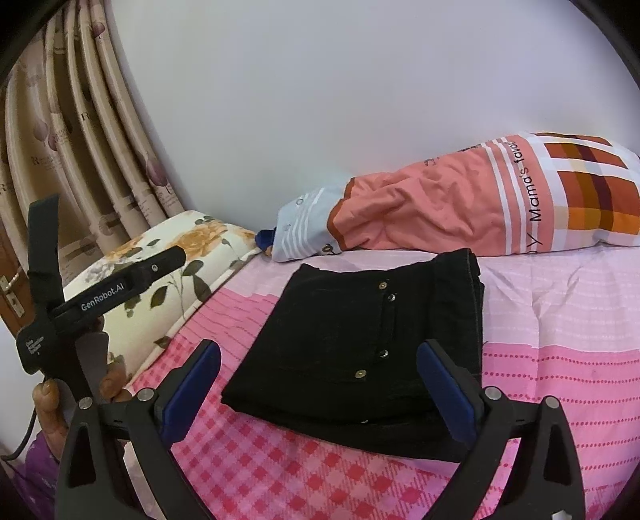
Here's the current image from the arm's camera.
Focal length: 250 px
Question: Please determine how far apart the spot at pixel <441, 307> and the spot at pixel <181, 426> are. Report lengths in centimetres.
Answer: Roughly 19.7 cm

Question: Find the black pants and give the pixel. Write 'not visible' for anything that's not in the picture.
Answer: <360, 344>

